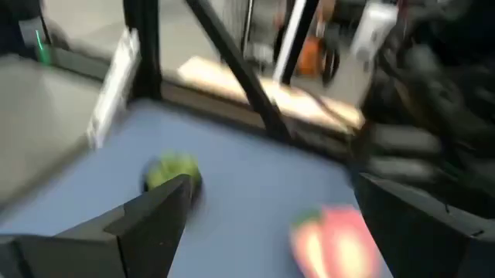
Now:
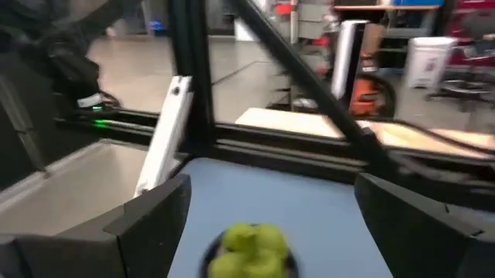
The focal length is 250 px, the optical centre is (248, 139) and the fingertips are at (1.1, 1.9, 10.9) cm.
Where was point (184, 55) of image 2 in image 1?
[136, 6]
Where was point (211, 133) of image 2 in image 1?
[157, 83]
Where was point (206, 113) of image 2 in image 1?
[153, 63]
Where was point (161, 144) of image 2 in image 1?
[111, 94]
